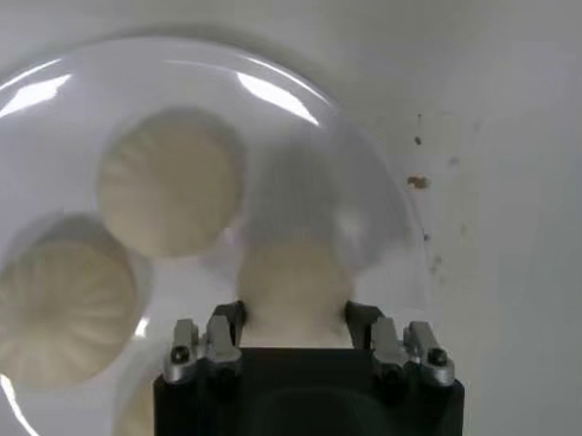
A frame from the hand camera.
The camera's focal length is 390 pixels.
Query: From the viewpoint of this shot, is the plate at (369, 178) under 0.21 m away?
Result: Nope.
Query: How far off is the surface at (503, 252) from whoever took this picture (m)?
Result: About 0.298 m.
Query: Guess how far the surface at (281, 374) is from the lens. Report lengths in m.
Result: About 0.149 m.
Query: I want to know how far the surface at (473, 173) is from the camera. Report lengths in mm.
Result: About 295 mm.
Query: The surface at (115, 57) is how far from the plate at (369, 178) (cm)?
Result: About 18.0 cm.
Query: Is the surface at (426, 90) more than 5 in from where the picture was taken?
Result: Yep.
